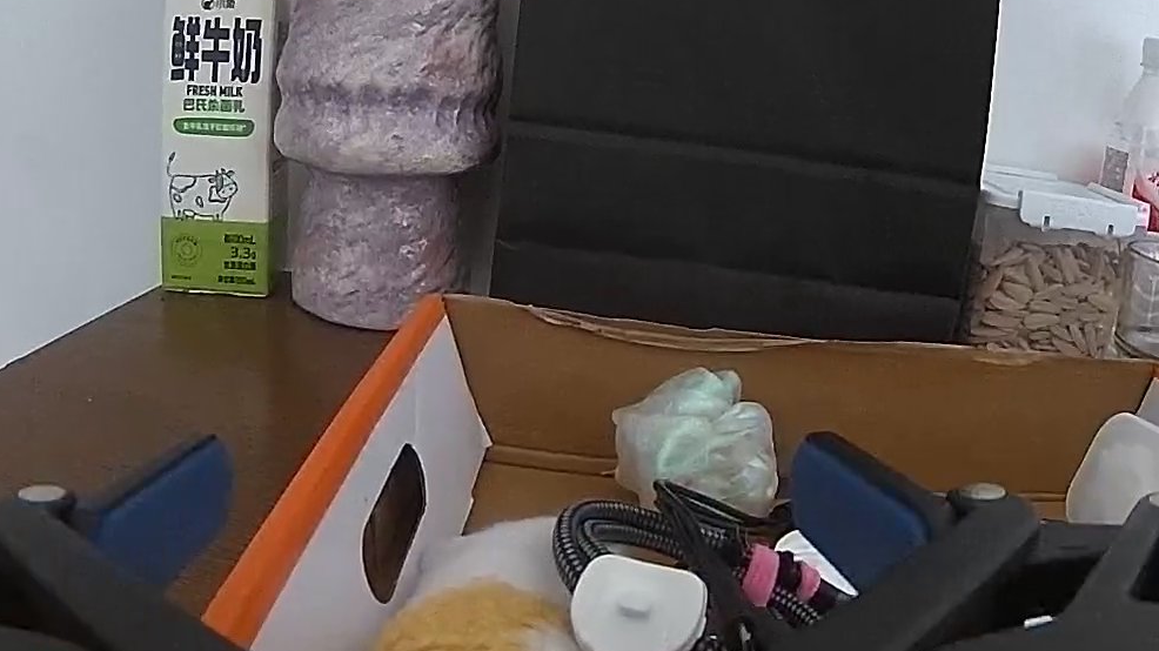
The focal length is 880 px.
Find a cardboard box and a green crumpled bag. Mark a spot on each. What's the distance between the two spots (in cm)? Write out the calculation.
Cardboard box: at (814, 378), depth ≈ 33.3 cm
Green crumpled bag: at (696, 435), depth ≈ 29.3 cm
Gap in the image plane ≈ 5.8 cm
Depth gap = 33.3 − 29.3 = 4.0 cm
Straight-line distance = √(gap in the image plane² + depth gap²) = √(5.8² + 4.0²) = 7.0 cm
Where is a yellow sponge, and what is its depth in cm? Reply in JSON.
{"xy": [473, 630], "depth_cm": 17.0}
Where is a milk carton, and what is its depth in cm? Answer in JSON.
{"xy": [214, 140], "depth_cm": 51.9}
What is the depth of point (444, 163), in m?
0.48
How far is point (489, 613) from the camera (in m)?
0.18
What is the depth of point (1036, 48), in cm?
49.8
